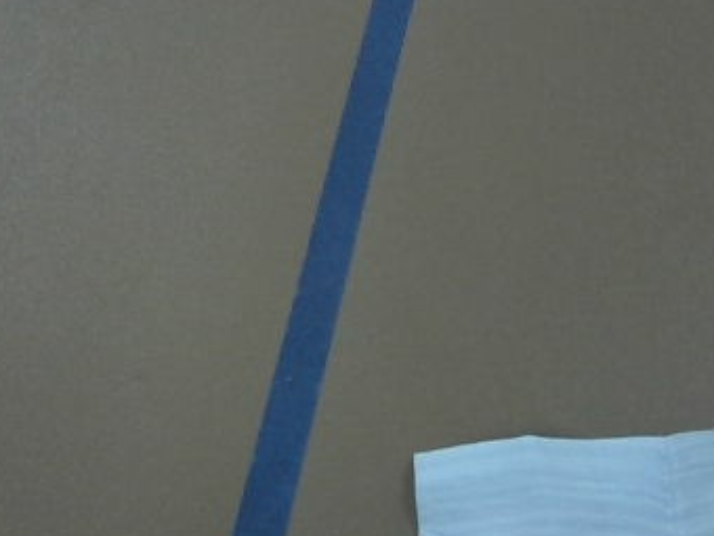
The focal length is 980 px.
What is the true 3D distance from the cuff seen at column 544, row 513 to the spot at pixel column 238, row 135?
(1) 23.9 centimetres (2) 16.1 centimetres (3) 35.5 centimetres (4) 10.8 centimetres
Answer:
(4) 10.8 centimetres
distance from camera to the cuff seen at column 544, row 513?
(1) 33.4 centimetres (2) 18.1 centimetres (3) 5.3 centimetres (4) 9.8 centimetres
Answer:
(2) 18.1 centimetres
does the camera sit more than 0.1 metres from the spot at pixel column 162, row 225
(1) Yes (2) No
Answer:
(1) Yes
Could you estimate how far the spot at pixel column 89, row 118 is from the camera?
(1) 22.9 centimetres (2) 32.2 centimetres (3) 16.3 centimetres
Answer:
(1) 22.9 centimetres
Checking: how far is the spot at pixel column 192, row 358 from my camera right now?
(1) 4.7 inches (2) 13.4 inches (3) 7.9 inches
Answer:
(3) 7.9 inches
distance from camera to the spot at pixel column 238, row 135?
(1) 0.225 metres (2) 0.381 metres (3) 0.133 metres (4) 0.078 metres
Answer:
(1) 0.225 metres
